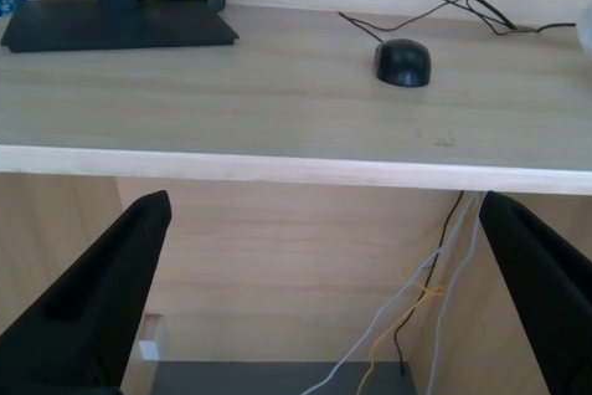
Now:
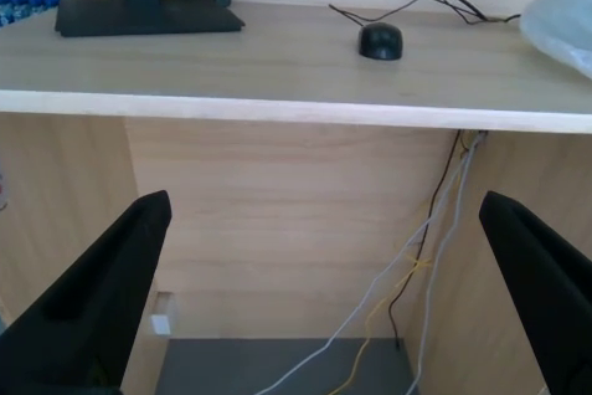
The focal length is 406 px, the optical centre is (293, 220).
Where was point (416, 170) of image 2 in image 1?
[429, 192]
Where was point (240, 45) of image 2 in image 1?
[232, 64]
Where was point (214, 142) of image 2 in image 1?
hidden
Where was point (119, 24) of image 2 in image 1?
[88, 35]
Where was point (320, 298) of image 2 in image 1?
[321, 322]
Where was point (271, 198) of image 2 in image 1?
[269, 219]
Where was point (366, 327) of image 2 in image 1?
[371, 351]
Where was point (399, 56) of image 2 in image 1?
[426, 82]
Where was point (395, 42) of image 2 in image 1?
[421, 64]
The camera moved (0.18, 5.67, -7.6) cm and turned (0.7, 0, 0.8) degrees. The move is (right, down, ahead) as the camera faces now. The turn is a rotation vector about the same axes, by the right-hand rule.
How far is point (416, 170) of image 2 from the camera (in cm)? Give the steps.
Match in image 1: (429, 192)
Lens distortion: small
Corrected for the turn = (429, 192) rotated by (-0.7, 0, -0.8) degrees = (429, 195)
Parallax in y = 195 - 170 = 25 px
Pixels from centre = 195 - 220 = -25 px
Depth = (focal length * move down - pixels from centre * move ahead) / parallax = (406 * 5.67 - (-25) * (-7.6)) / 25 = (2302.02 - 190) / 25 = 2112.02 / 25 = 84.5 cm
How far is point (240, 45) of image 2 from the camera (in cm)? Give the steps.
Match in image 1: (232, 64)
Lens distortion: small
Corrected for the turn = (232, 64) rotated by (-0.7, 0, -0.8) degrees = (230, 71)
Parallax in y = 71 - 45 = 26 px
Pixels from centre = 71 - 220 = -149 px
Depth = (focal length * move down - pixels from centre * move ahead) / parallax = (406 * 5.67 - (-149) * (-7.6)) / 26 = (2302.02 - 1132.4) / 26 = 1169.62 / 26 = 45.0 cm
